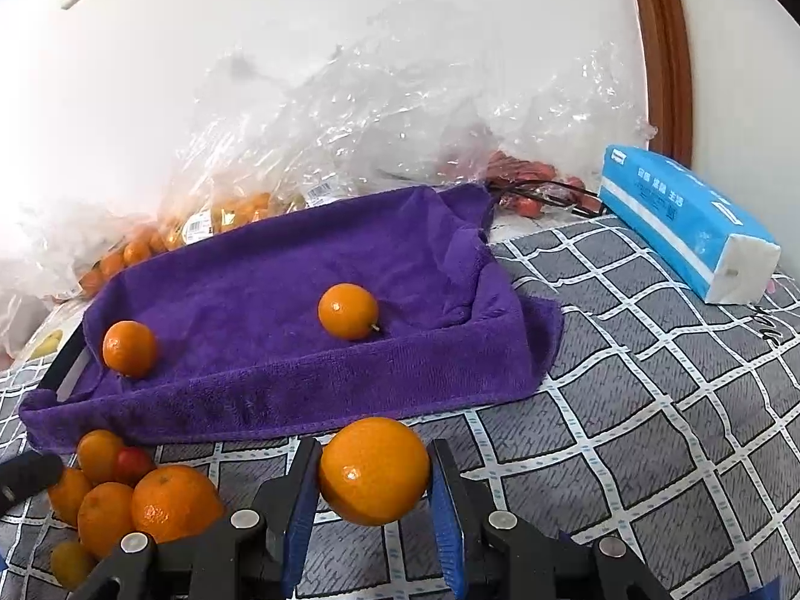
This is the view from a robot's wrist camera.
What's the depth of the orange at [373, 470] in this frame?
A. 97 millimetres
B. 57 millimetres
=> A
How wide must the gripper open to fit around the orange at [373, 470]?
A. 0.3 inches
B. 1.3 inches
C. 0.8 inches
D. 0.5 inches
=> B
